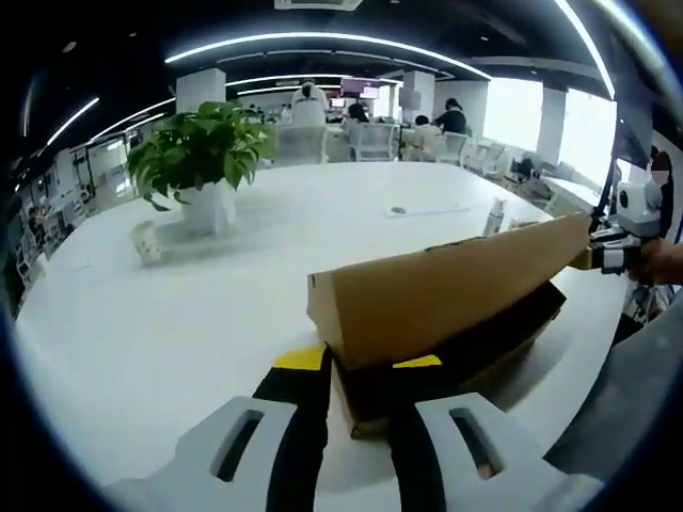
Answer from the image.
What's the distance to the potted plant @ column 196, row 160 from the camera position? 34.3 centimetres.
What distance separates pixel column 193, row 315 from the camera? 27.1 centimetres.
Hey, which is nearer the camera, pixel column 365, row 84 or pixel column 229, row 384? Pixel column 229, row 384.
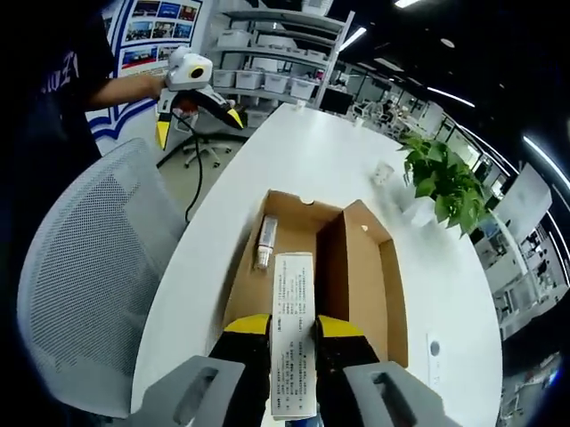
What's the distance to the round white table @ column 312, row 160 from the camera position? 65.5 centimetres.
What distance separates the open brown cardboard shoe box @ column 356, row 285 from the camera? 27.0 centimetres.
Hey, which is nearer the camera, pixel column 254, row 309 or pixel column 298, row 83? Pixel column 254, row 309.
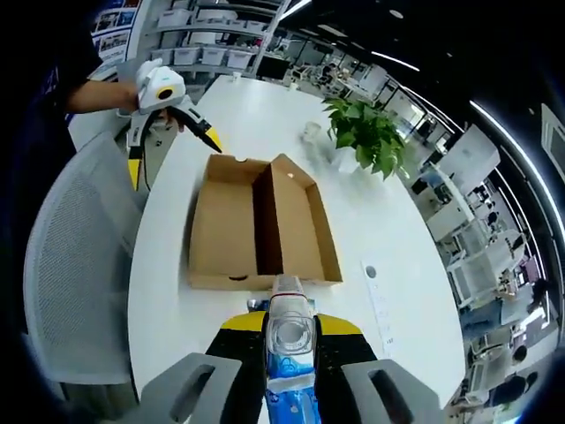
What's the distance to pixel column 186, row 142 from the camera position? 50.1 centimetres.
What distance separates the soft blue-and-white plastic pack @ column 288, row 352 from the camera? 9.1 centimetres.
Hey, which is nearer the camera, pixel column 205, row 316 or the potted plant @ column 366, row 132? Pixel column 205, row 316.
